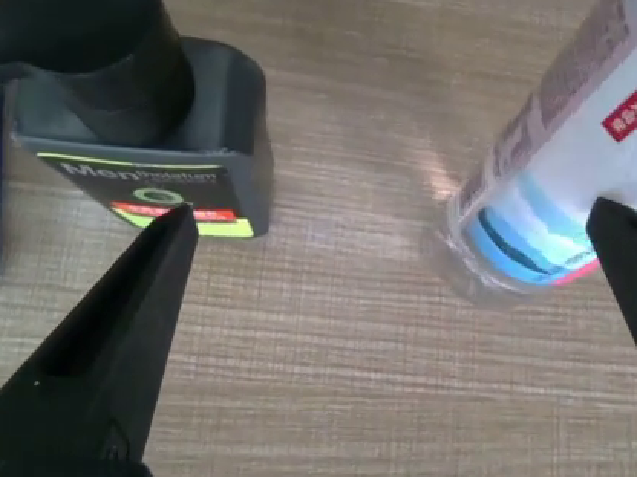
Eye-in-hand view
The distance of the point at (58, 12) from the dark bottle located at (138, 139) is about 33 mm.
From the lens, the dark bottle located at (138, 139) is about 128 mm away.
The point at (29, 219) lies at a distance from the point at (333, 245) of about 136 mm.
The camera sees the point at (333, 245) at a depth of 234 mm.
